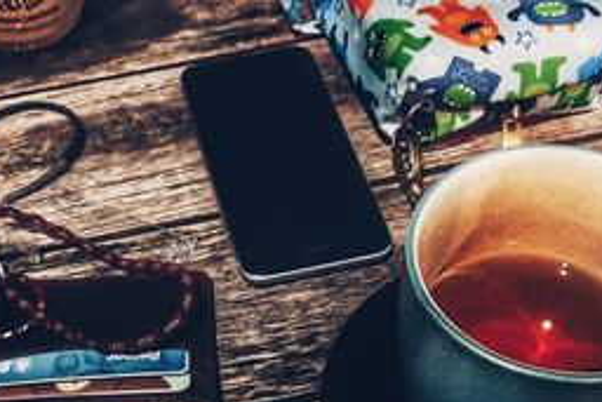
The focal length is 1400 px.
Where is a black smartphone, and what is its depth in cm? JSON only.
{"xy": [283, 168], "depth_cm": 60.5}
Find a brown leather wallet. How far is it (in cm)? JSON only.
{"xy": [104, 323], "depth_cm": 55.3}
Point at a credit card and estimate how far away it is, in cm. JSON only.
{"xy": [74, 367], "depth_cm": 54.0}
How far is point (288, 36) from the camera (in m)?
0.66
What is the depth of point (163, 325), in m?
0.55
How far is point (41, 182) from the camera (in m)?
0.62
